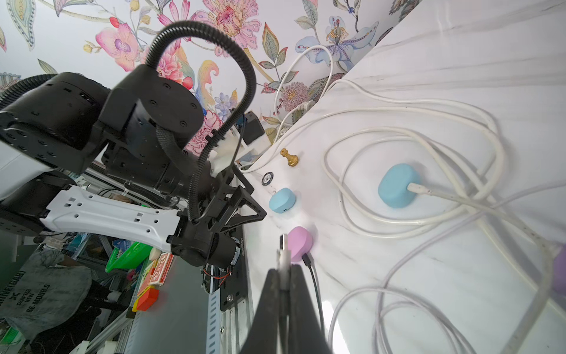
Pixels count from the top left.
| pixel (x=128, y=314) z-depth | 63 centimetres |
| est. distance pixel (x=437, y=80) to the white USB plug near (x=283, y=247) | 42 centimetres |
| depth order the white USB plug near (x=283, y=247) vs pixel (x=437, y=80) - farther | pixel (x=437, y=80) |
| far object pixel (x=168, y=54) vs pixel (x=274, y=332) | pixel (x=168, y=54) |
| farthest of pixel (x=84, y=135) and pixel (x=140, y=109) | pixel (x=84, y=135) |
| Euclidean distance pixel (x=168, y=54) to pixel (x=274, y=332) | 61 centimetres |
| estimated depth of pixel (x=190, y=224) | 38 centimetres |
